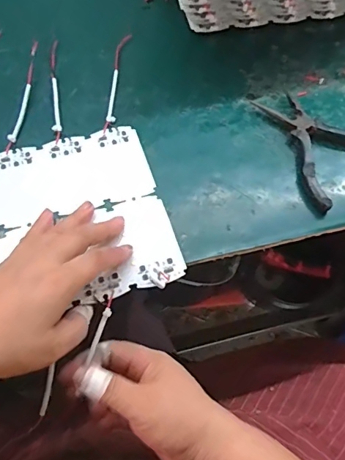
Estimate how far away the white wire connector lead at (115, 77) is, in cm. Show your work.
Opposite edges: (125, 35), (105, 133)
Physical span ~ 11.2 cm
Span in pixels = sqrt((125 - 105)**2 + (133 - 35)**2) = 100 px
Focal length ~ 450 px
Distance = focal length * physical span / span in pixels = 450 * 11.2 / 100 = 50.4 cm
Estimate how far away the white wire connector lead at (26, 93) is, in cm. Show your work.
Opposite edges: (37, 43), (7, 153)
Physical span ~ 12.5 cm
Span in pixels = sqrt((37 - 7)**2 + (153 - 43)**2) = 114 px
Distance = focal length * physical span / span in pixels = 450 * 12.5 / 114 = 49.3 cm
